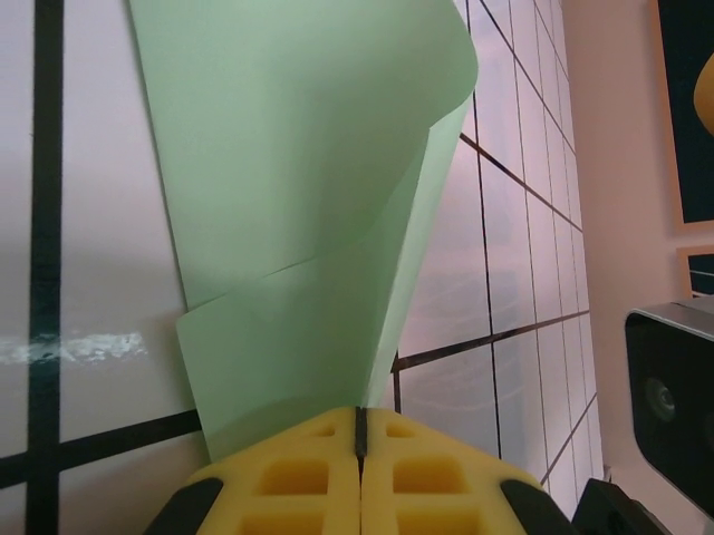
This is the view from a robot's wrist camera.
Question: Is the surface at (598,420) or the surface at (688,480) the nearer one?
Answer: surface at (688,480)

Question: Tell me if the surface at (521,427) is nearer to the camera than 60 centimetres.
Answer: yes

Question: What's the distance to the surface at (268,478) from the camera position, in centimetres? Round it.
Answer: 7

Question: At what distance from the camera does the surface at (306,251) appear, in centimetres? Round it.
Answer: 10

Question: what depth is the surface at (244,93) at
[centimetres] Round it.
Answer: 9

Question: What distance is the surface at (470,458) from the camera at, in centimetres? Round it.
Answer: 7

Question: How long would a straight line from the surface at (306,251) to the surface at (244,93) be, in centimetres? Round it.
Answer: 4

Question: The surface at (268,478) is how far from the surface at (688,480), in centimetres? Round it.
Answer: 10

